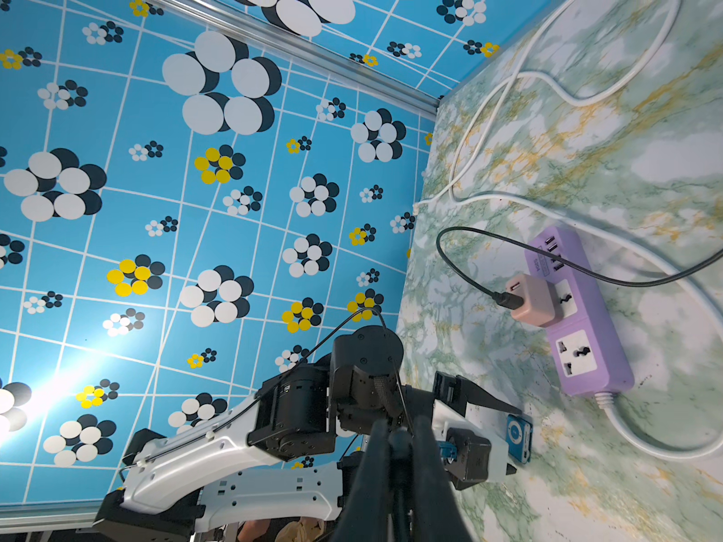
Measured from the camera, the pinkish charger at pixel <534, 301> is 27.3 cm away.
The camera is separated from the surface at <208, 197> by 71.3 cm.
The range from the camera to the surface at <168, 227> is 70.4 cm.
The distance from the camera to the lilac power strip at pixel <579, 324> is 26.2 cm.
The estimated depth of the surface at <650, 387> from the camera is 22.4 cm.
